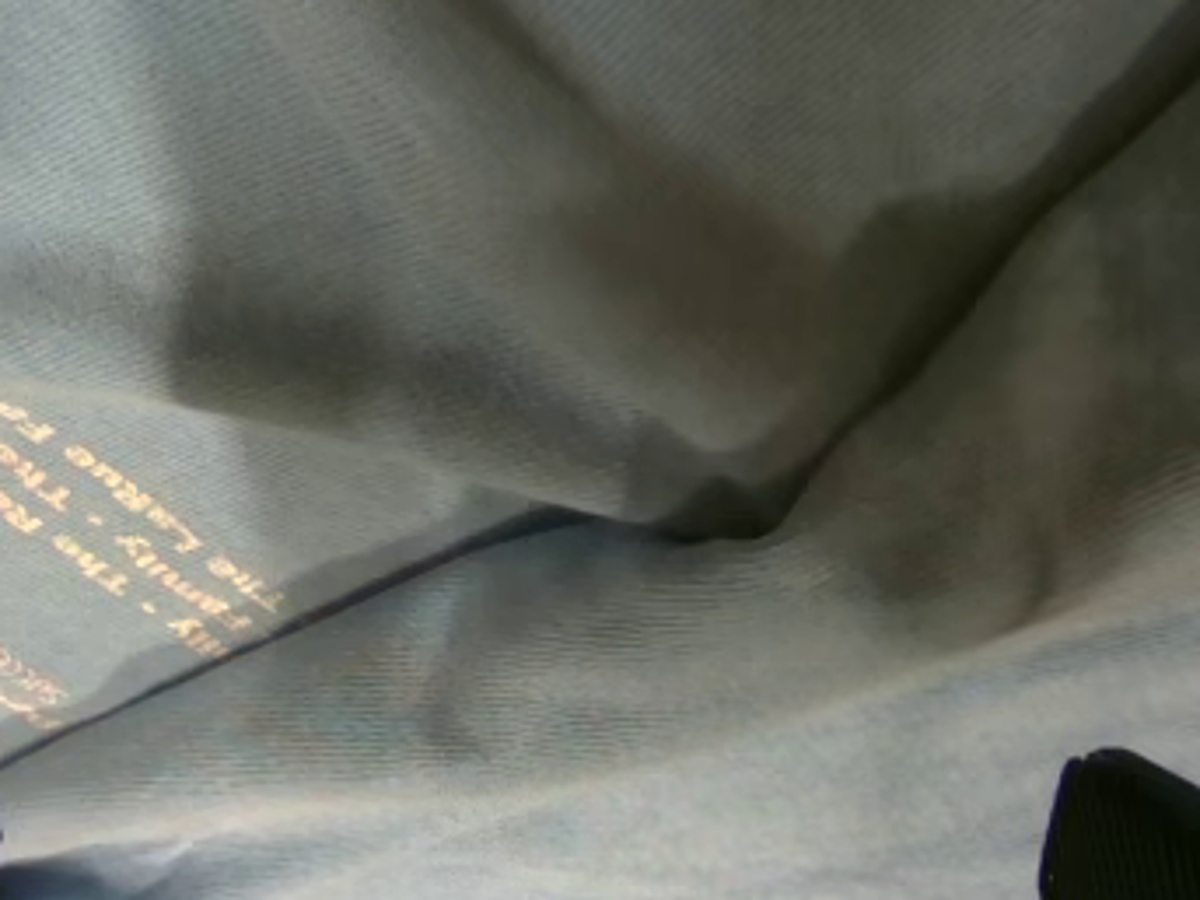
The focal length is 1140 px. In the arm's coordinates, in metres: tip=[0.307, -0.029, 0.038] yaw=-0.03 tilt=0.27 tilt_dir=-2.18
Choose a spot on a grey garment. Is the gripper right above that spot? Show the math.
Grey garment: at (813, 239)
Going straight down, the gripper lands at: (572, 497)
Offset right in the image: about 0.022 m
Offset up in the image: about 0.031 m
Image right, in the arm's axes = (cos(yaw), sin(yaw)) = (cos(-0.03), sin(-0.03)) = (1.000, -0.030)
Image up, in the arm's axes = (-sin(yaw), cos(yaw)) = (0.030, 1.000)
Move = offset right * image right + offset up * image up = 0.022 * (1.000, -0.030) + 0.031 * (0.030, 1.000) = (0.023, 0.030) m
New position = tip + move = (0.307, -0.029) + (0.023, 0.030) = (0.330, 0.001) m
Distance to move = sqrt(0.023^2 + 0.030^2) = 0.038 m
Lined up (within 0.02 m)? 0.038 >= 0.02, so no
